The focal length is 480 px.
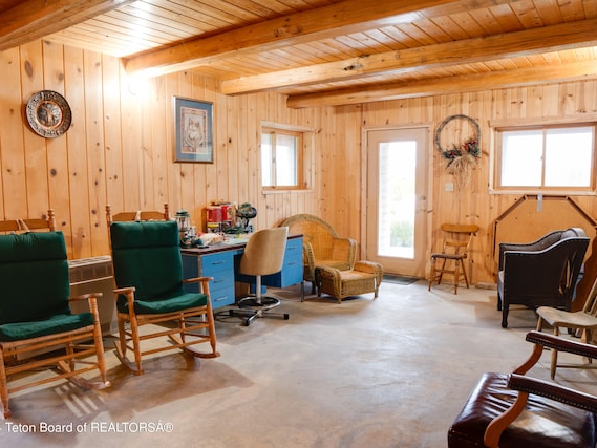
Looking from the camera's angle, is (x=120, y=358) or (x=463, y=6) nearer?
(x=463, y=6)

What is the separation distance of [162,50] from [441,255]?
369 centimetres

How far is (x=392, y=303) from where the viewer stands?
506 centimetres

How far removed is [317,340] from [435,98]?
3.62 metres

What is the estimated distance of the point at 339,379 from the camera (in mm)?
3150

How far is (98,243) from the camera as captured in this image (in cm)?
406

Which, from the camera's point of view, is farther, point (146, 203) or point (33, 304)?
point (146, 203)

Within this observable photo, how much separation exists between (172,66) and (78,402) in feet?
8.44

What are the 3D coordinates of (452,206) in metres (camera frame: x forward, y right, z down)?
(6.02, 1.93, -0.22)

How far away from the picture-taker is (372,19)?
277 centimetres

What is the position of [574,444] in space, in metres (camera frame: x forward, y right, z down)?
(1.66, 0.95, 0.76)

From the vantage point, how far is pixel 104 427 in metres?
2.56

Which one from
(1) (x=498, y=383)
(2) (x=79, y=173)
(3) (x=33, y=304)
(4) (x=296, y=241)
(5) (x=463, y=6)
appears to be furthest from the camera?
(4) (x=296, y=241)

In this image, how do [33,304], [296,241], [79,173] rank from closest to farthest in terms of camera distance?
[33,304], [79,173], [296,241]

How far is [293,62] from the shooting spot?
177 inches

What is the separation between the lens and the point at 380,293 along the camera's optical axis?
5.51 metres

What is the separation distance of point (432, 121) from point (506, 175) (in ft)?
3.64

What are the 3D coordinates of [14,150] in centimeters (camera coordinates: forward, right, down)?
(349, -207, -53)

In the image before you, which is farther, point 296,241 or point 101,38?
point 296,241

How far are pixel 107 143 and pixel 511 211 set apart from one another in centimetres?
441

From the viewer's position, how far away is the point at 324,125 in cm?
663

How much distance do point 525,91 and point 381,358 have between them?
3.72 m

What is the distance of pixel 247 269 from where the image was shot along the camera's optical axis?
4356 mm
